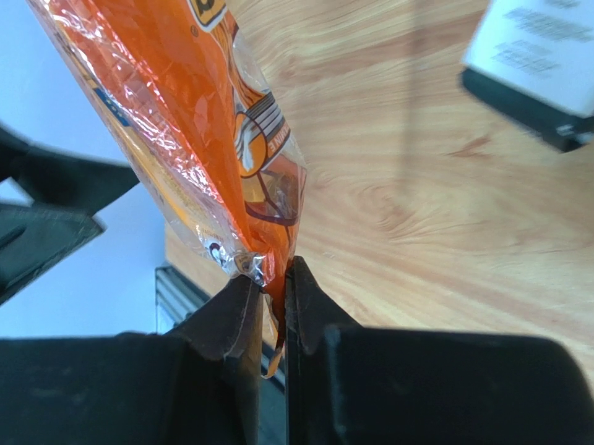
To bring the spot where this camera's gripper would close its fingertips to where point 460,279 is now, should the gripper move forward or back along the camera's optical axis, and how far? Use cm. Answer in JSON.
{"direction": "forward", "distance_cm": 7.9}

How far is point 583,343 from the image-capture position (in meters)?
0.181

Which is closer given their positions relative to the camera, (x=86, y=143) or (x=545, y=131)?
(x=545, y=131)

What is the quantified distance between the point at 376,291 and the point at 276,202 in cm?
18.4

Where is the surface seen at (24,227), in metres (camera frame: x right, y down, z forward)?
(-0.138, 0.003, 0.193)

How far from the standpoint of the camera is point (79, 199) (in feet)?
0.884

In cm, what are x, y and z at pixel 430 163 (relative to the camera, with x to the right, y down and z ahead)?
(7.9, -3.5, 24.0)

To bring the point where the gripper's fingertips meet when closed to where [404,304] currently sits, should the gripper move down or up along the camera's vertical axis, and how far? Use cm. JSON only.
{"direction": "down", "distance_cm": 3.6}

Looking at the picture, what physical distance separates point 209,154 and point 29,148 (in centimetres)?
22.4

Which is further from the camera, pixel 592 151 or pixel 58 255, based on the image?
pixel 58 255

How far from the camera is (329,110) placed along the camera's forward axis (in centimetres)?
31.4

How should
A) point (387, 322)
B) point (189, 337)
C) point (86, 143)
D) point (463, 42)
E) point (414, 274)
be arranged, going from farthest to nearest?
point (86, 143), point (387, 322), point (414, 274), point (463, 42), point (189, 337)

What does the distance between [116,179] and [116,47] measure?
0.644 ft

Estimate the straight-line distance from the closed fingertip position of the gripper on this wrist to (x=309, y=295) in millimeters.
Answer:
46

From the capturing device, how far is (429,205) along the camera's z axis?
0.243 meters

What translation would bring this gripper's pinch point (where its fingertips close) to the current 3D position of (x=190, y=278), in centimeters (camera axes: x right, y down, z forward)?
(-15.8, 7.2, 47.2)

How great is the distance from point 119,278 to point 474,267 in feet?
2.320

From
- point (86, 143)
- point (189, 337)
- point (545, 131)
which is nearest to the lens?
point (189, 337)

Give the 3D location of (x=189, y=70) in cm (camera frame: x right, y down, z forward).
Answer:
(-2.7, -3.7, 9.6)

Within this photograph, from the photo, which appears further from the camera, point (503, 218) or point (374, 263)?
point (374, 263)

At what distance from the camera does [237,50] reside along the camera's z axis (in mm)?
108

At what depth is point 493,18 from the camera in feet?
0.549

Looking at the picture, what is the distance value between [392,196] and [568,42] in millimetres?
134

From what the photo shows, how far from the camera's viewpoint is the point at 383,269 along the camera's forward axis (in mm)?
277

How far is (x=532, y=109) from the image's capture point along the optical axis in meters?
0.159

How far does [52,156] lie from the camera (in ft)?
0.842

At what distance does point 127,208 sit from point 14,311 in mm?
269
